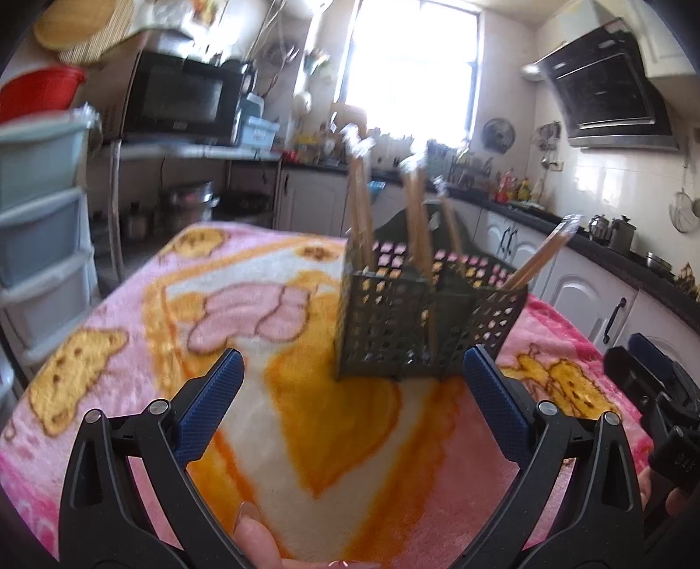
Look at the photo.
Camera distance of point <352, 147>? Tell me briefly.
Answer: Point <352, 147> sits about 203 millimeters away.
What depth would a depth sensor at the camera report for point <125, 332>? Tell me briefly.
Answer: Close to 218 millimeters.
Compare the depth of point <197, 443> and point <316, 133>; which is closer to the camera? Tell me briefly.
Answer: That's point <197, 443>.
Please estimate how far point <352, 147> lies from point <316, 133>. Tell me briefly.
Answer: Just about 1968 millimeters.
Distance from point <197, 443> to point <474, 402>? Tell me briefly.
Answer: Straight line: 242 millimeters.
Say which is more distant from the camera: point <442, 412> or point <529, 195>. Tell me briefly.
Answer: It's point <529, 195>.
